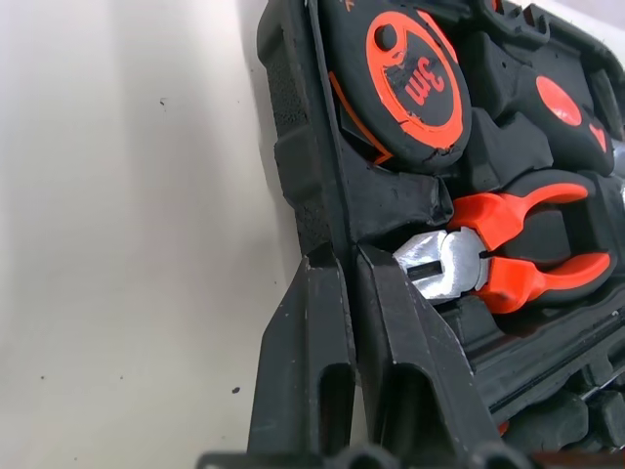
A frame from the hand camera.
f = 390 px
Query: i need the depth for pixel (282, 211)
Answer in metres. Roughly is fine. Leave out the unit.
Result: 0.13
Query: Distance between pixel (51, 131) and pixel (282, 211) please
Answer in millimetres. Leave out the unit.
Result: 67
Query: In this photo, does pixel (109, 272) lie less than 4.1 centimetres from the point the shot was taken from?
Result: no
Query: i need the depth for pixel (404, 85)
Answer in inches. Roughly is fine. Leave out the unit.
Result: 5
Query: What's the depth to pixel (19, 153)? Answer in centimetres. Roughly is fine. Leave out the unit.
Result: 9
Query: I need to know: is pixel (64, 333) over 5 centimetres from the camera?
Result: yes
